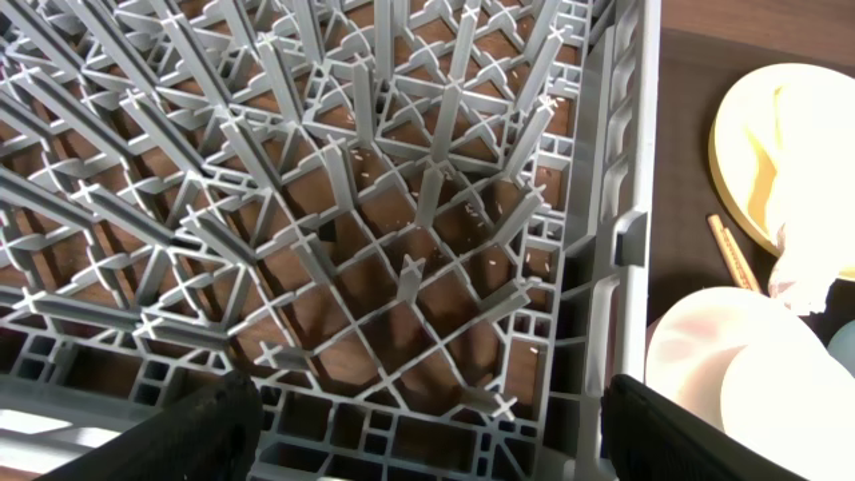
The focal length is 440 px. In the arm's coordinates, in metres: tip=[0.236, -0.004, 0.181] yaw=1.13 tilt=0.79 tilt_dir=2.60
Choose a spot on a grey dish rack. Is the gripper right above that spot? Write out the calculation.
Grey dish rack: pixel (283, 62)
Going straight down, the gripper lands at: (398, 390)
Gap right in the picture ≈ -0.075 m
Gap up in the picture ≈ 0.183 m
Picture right, in the arm's axes = (cos(yaw), sin(yaw)) = (cos(1.13), sin(1.13)) = (0.427, 0.904)
Picture up, in the arm's axes = (-sin(yaw), cos(yaw)) = (-0.904, 0.427)
Move = gap right × picture right + gap up × picture up = -0.075 × (0.427, 0.904) + 0.183 × (-0.904, 0.427) = (-0.197, 0.010) m
Goal = tip + move = (0.236, -0.004) + (-0.197, 0.010) = (0.039, 0.006) m
Distance to move = √((-0.197)² + 0.010²) = 0.197 m
Lined up (within 0.02 m)? 0.197 ≥ 0.02, so no
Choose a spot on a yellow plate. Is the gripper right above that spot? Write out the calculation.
Yellow plate: pixel (740, 162)
Going straight down, the gripper lands at: (398, 390)
Gap right in the picture ≈ 0.262 m
Gap up in the picture ≈ 0.170 m
Picture right, in the arm's axes = (cos(yaw), sin(yaw)) = (cos(1.13), sin(1.13)) = (0.427, 0.904)
Picture up, in the arm's axes = (-sin(yaw), cos(yaw)) = (-0.904, 0.427)
Move = gap right × picture right + gap up × picture up = 0.262 × (0.427, 0.904) + 0.170 × (-0.904, 0.427) = (-0.042, 0.309) m
Goal = tip + move = (0.236, -0.004) + (-0.042, 0.309) = (0.194, 0.305) m
Distance to move = √((-0.042)² + 0.309²) = 0.312 m
Lined up (within 0.02 m)? 0.312 ≥ 0.02, so no
